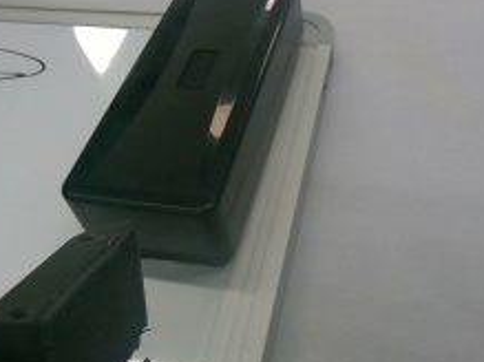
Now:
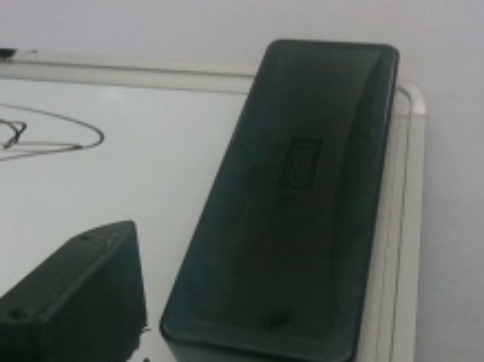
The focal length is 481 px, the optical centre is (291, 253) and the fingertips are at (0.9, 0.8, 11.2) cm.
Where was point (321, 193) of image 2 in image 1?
[211, 90]
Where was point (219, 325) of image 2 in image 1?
[111, 186]
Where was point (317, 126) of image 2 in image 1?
[216, 41]
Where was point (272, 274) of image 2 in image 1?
[159, 149]
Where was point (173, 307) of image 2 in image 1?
[74, 176]
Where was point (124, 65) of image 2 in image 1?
[67, 6]
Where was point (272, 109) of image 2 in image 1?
[180, 27]
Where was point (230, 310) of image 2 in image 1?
[119, 175]
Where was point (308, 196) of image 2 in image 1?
[199, 93]
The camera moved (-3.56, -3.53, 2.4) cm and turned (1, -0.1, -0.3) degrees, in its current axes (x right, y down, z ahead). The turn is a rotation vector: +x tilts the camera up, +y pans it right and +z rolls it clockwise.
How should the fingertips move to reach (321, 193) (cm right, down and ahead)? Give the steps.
Same point in image 1: (211, 90)
Lens distortion: small
With the camera's turn undone = (211, 90) rotated by (-1, 0.1, 0.3) degrees = (213, 99)
Parallax in x = 213 − 321 = -108 px
Pixels from centre = 213 − 291 = -78 px
Depth = (focal length × move right − pixels from centre × move ahead) ÷ parallax = (481 × (-3.56) − (-78) × 2.4) ÷ (-108) = (-1712.36 − (-187.2)) ÷ (-108) = -1525.16 ÷ (-108) = 14.1 cm
Right of the camera = (x − centre x) × depth ÷ focal length = (321 − 291) × 14.1 ÷ 481 = 0.9 cm
Down from the camera = (y − centre y) × depth ÷ focal length = (193 − 253) × 14.1 ÷ 481 = -1.8 cm
Offset = (right, down, depth) − fingertips = (0.9, -1.8, 14.1) − (0.9, 0.8, 11.2) = (0.0, -2.6, 2.9) cm
Is that point where the fingertips would close? no
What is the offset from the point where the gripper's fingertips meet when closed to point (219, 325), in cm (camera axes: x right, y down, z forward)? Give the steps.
Same point in image 1: (111, 186)
Lens distortion: small
With the camera's turn undone = (111, 186) rotated by (-1, 0.1, 0.3) degrees = (113, 194)
Parallax in y = 194 − 325 = -131 px
Pixels from centre = 194 − 253 = -59 px
Depth = (focal length × move down − pixels from centre × move ahead) ÷ parallax = (481 × (-3.53) − (-59) × 2.4) ÷ (-131) = (-1697.93 − (-141.6)) ÷ (-131) = -1556.33 ÷ (-131) = 11.9 cm
Right of the camera = (x − centre x) × depth ÷ focal length = (219 − 291) × 11.9 ÷ 481 = -1.8 cm
Down from the camera = (y − centre y) × depth ÷ focal length = (325 − 253) × 11.9 ÷ 481 = 1.8 cm
Offset = (right, down, depth) − fingertips = (-1.8, 1.8, 11.9) − (0.9, 0.8, 11.2) = (-2.7, 1.0, 0.7) cm
Is that point where the fingertips would close? maybe
